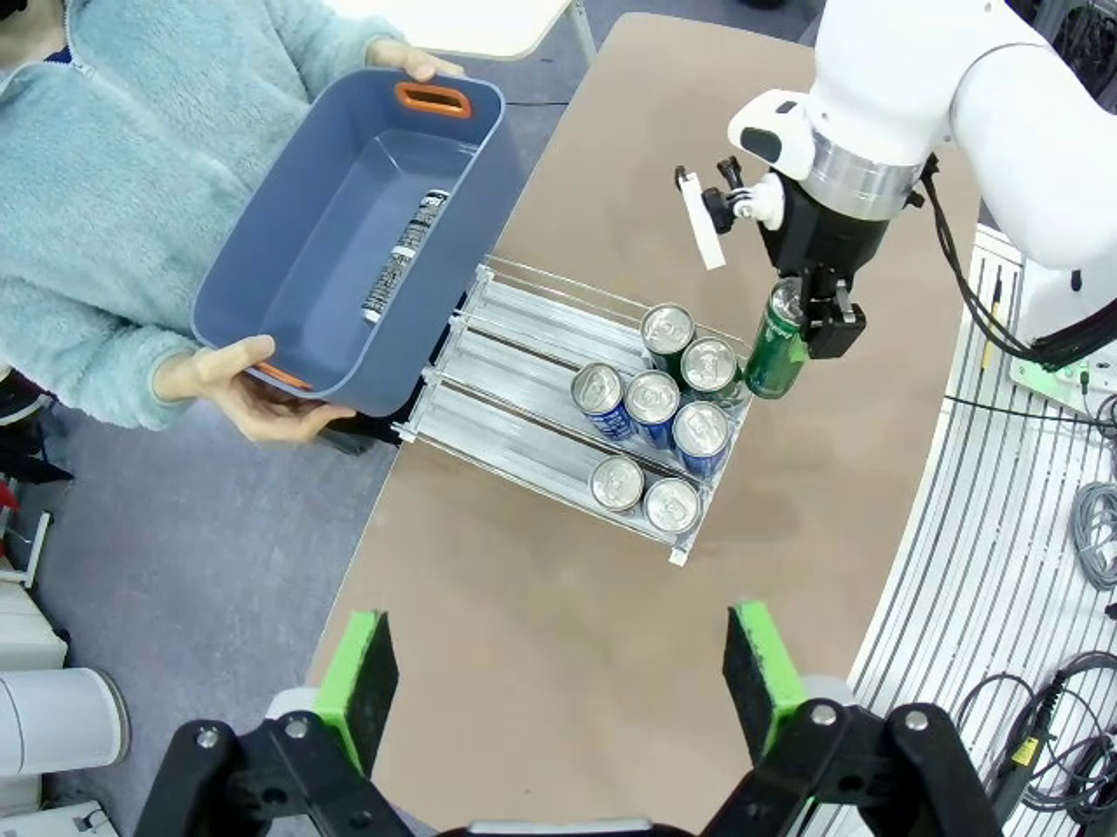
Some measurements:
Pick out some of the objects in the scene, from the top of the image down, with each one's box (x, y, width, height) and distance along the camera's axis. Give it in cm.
1. metal rack: [396, 258, 325, 307]; 75.6 cm
2. blue silver can: [571, 363, 64, 78]; 58.6 cm
3. blue silver can: [625, 370, 56, 80]; 56.9 cm
4. blue silver can: [674, 401, 57, 77]; 55.2 cm

